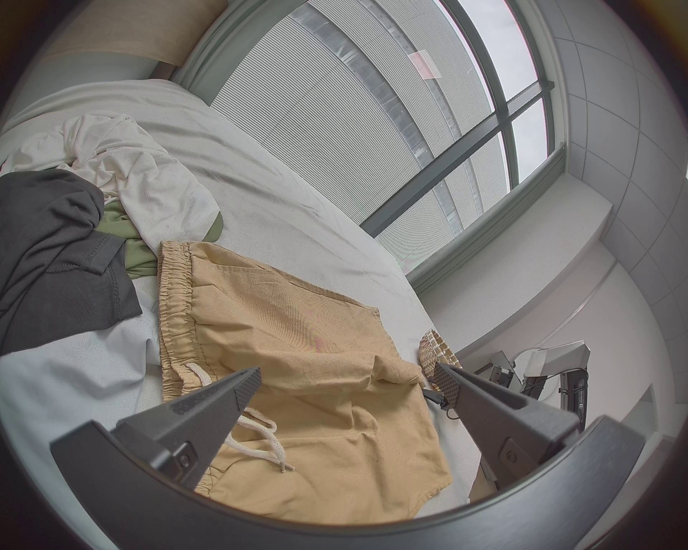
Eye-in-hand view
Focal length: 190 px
How far into the scene is the surface at (428,124), counting from the camera?
=> about 101.1cm
How far into the scene is the surface at (269,302), counting from the camera?
=> about 22.0cm
How far into the scene is the surface at (453,328), counting from the camera?
=> about 172.7cm
